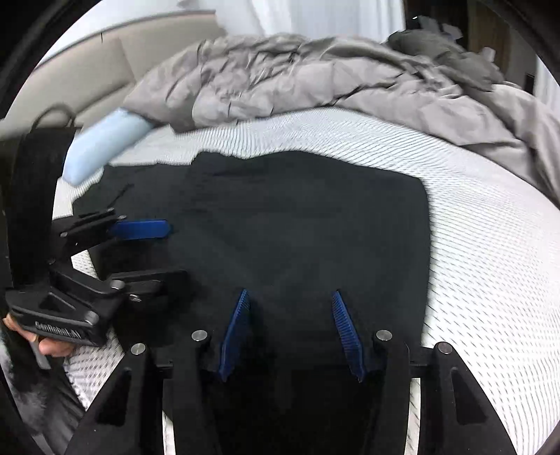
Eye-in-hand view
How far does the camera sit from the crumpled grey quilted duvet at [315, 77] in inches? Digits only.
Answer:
16.3
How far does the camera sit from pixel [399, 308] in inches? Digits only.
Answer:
4.7
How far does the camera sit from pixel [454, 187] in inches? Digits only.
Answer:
8.5
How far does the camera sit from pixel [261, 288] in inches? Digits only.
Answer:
5.6
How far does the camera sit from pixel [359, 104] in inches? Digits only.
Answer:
15.7
